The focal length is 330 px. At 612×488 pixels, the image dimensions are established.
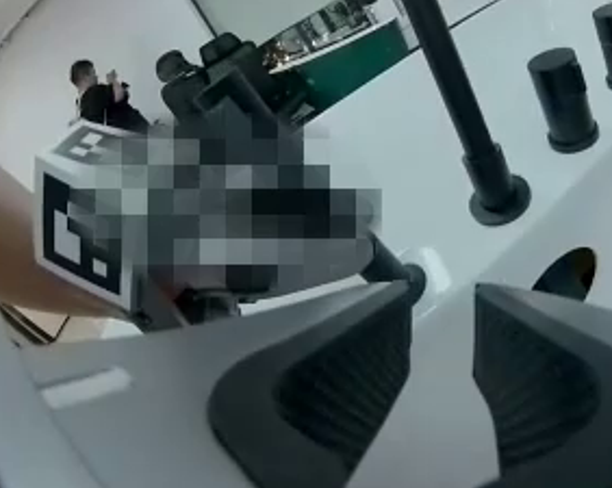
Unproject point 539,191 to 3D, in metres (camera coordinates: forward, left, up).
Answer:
(0.212, -0.178, 0.031)

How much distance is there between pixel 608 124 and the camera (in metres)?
0.186

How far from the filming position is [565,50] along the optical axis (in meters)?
0.164

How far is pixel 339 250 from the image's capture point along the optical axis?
0.637 ft

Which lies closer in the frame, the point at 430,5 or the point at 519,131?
the point at 430,5

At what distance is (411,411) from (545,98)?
11.46 inches

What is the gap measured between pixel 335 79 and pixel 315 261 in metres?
2.750

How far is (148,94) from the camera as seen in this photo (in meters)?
3.333

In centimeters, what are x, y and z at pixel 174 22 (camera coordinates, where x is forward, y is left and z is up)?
(296.8, 150.4, 203.6)

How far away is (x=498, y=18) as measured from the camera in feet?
1.999

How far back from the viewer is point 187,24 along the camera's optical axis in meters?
2.980

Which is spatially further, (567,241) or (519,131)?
(519,131)

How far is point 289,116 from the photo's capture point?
95.01 inches

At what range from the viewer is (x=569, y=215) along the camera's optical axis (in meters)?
0.207

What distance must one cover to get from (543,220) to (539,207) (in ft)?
0.036

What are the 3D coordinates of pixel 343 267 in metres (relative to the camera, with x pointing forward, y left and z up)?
(0.198, -0.021, -0.014)

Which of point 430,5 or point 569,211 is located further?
point 569,211

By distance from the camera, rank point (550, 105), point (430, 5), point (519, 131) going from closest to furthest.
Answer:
point (430, 5) < point (550, 105) < point (519, 131)

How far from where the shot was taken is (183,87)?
2.106 metres

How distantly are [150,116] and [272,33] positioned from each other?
1.547 m

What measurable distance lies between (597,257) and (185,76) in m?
2.458

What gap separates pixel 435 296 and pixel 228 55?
111.52 inches

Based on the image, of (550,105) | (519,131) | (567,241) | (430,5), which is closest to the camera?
(430,5)
